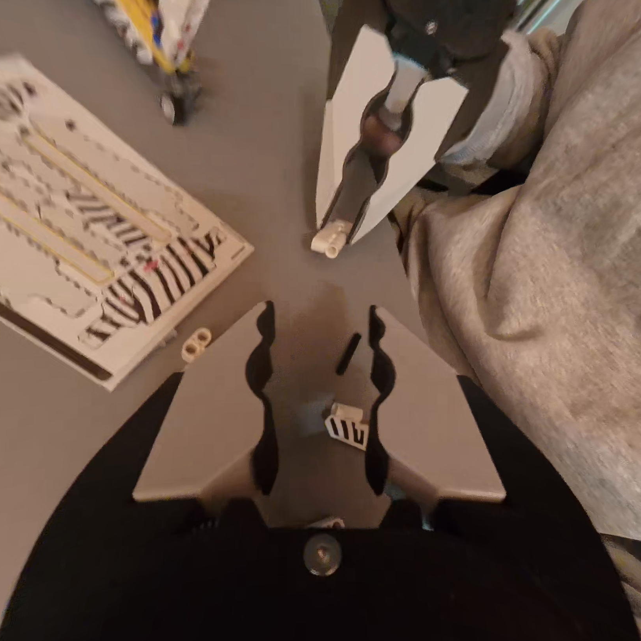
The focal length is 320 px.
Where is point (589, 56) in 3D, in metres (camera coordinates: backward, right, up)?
(-0.279, 0.231, 0.224)

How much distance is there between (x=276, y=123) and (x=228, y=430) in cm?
24.5

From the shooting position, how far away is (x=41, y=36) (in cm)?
18.3

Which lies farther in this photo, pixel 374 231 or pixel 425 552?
pixel 374 231

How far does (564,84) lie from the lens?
11.53 inches

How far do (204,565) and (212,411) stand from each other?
3.7cm

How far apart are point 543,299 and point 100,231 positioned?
277 mm

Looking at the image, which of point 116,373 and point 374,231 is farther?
point 374,231

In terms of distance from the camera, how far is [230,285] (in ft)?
0.57

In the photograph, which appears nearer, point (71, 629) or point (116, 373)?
point (71, 629)

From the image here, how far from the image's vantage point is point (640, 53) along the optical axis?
22.4cm

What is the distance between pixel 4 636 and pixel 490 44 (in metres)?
0.27

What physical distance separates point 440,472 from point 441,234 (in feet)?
0.84

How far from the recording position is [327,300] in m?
0.20

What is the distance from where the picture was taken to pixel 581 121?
250mm

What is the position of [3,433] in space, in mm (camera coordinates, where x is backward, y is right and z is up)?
(-110, -110, -40)

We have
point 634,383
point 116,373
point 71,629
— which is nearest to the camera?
point 71,629

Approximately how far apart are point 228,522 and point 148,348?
10.3cm

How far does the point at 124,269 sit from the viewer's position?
14.9cm

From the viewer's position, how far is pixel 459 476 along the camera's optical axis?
0.06m

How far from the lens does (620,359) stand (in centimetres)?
19.6

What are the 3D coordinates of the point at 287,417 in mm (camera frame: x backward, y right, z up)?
(-158, -17, -50)

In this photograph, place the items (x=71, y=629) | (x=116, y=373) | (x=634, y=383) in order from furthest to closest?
(x=634, y=383) > (x=116, y=373) > (x=71, y=629)
